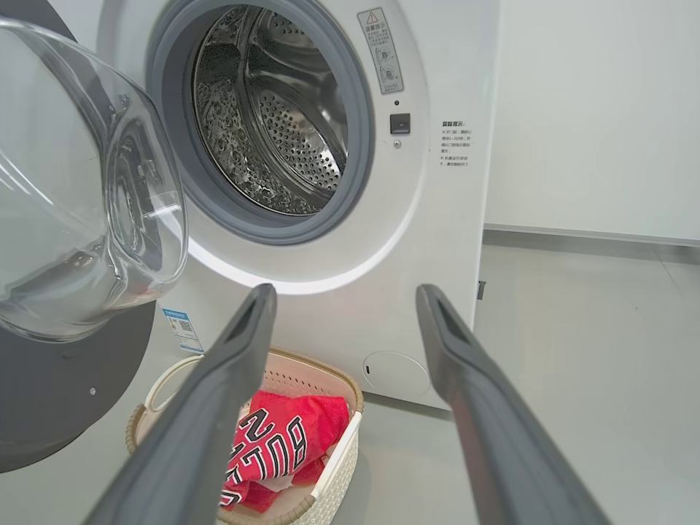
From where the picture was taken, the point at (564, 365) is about 67 centimetres away.
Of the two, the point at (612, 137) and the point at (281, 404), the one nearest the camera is the point at (281, 404).
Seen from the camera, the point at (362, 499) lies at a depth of 48 centimetres.
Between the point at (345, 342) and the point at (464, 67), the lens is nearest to the point at (464, 67).
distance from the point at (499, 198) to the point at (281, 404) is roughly 78 centimetres
